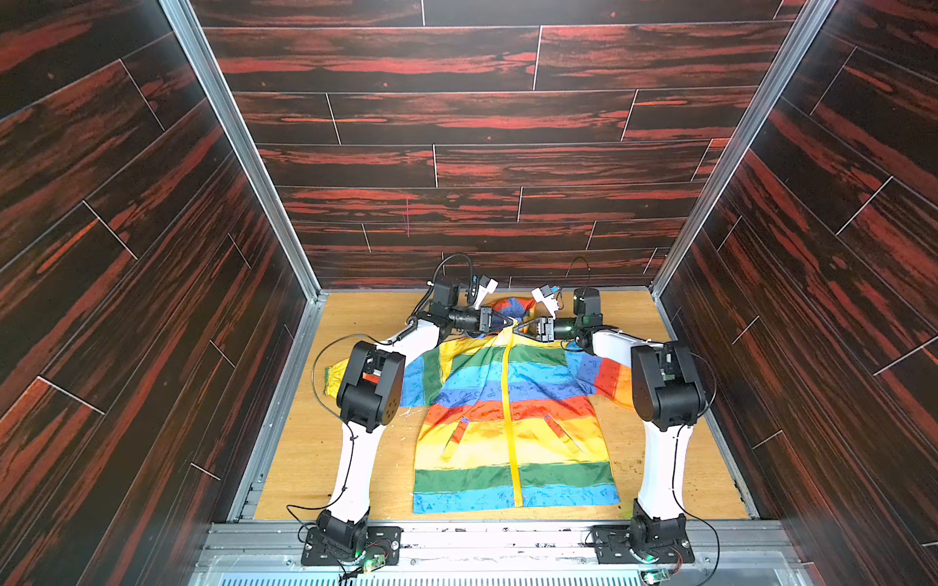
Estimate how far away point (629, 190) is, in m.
0.98
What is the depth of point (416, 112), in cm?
80.9
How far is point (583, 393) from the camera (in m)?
0.96
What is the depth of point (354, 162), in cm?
90.5
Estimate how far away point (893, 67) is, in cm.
56.4
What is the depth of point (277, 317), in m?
1.05
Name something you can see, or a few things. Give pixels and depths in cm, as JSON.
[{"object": "aluminium front rail", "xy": [228, 554], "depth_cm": 74.4}]
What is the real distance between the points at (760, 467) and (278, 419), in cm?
119.4
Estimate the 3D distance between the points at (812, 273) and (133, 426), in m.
1.25
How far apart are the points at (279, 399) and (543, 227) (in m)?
0.91
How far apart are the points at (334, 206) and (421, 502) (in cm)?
80.4
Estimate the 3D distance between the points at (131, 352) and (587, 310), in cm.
88.3
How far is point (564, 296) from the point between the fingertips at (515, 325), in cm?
14.5
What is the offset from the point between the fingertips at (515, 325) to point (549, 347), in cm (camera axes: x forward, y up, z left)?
10.3, -6.3, -11.1
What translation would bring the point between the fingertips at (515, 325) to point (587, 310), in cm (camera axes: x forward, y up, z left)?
-7.2, 3.7, -16.1
